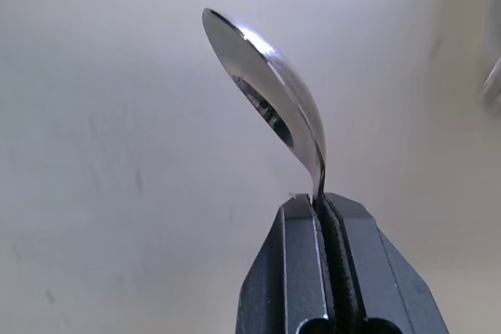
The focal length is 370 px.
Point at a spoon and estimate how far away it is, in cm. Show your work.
Position in the image: (270, 91)
Endpoints: (224, 16), (324, 165)
Size in pixels = sqrt((324 - 224)**2 + (165 - 16)**2) = 179 px
True size ~ 4.4 cm
Distance from the camera = focal length * true size / size in pixels = 370 * 4.4 / 179 = 9.1 cm
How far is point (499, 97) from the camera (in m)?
0.146
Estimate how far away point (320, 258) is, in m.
0.068
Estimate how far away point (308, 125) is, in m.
0.081
